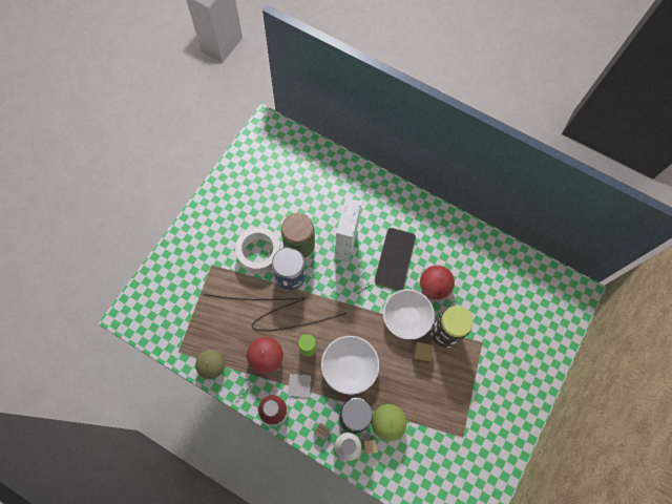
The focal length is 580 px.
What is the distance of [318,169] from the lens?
1.505 m

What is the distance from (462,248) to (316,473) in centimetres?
107.5

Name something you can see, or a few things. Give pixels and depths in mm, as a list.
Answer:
- cube (422, 353): 1316 mm
- cylinder (307, 344): 1277 mm
- jar (355, 416): 1193 mm
- box (347, 229): 1263 mm

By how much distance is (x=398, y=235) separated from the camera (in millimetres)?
1441

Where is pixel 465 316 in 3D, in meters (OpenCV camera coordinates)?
(0.280, 0.139, 1.251)

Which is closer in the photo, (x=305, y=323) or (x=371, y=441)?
(x=371, y=441)

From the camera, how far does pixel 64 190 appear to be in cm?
239.1

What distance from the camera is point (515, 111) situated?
257.3 cm

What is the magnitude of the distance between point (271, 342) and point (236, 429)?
95.2cm

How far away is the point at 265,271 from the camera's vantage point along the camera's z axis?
1.395m

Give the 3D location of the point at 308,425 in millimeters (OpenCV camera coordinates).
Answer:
(-62, 388, 1294)

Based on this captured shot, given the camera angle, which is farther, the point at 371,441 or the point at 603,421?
the point at 371,441

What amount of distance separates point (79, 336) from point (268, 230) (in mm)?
1198

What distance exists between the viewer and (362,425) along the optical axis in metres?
1.187

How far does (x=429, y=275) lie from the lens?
1.344m

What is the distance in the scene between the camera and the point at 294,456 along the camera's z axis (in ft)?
6.807

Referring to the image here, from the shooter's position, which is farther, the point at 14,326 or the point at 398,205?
the point at 14,326

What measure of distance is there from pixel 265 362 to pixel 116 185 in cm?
146.3
